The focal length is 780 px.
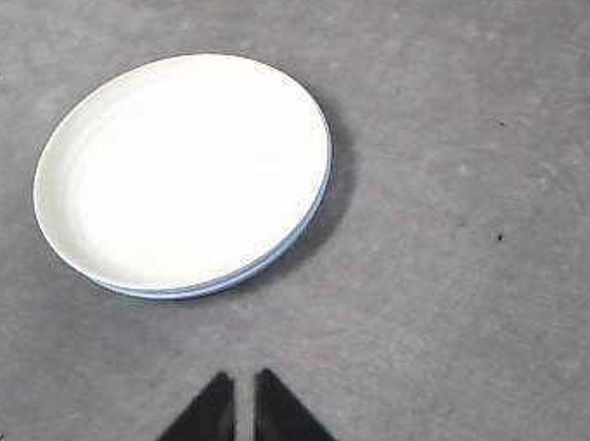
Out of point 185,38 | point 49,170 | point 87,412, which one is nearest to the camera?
point 87,412

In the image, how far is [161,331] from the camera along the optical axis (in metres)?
0.490

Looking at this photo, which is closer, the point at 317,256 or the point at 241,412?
the point at 241,412

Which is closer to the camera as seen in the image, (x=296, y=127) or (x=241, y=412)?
(x=241, y=412)

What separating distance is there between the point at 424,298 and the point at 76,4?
0.411m

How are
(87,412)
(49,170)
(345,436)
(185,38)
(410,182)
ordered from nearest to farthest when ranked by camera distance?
(345,436) < (87,412) < (410,182) < (49,170) < (185,38)

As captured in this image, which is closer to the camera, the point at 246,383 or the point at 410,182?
the point at 246,383

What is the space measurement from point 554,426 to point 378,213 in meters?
0.162

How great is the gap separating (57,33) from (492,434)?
0.474 metres

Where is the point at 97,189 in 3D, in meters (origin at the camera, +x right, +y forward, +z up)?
(-0.141, 0.547, 0.022)

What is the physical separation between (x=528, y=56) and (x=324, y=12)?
158 mm

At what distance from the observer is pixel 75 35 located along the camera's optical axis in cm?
65.1

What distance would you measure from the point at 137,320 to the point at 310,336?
4.50 inches

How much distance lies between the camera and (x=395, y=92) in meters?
0.555

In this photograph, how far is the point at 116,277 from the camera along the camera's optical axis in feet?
1.631

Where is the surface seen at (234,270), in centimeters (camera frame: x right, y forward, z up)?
(-3.7, 47.4, -3.1)

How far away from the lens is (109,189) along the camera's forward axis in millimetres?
546

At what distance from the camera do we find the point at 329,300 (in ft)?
1.571

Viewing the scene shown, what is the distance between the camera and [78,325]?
1.649 ft

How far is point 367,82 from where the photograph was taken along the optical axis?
56.5cm

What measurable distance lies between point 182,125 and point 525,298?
26.5 centimetres

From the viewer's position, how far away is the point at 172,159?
0.552 metres

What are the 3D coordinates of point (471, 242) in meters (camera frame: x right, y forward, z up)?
(0.106, 0.482, -0.014)
